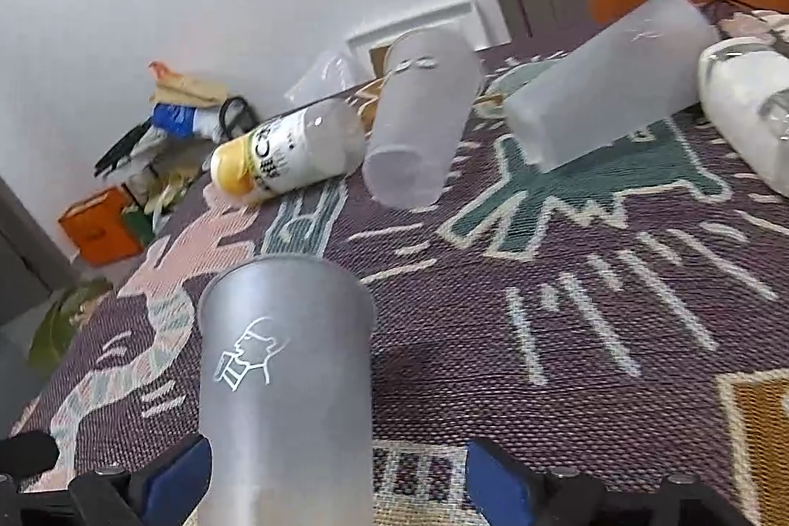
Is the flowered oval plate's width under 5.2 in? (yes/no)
This image doesn't seem to have a flowered oval plate in it.
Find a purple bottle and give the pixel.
This photo doesn't show any purple bottle.
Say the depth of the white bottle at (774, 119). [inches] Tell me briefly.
Close to 8 in.
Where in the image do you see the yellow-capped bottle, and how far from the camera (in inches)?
(288, 147), 16 in
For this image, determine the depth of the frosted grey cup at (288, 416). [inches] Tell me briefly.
Close to 8 in.
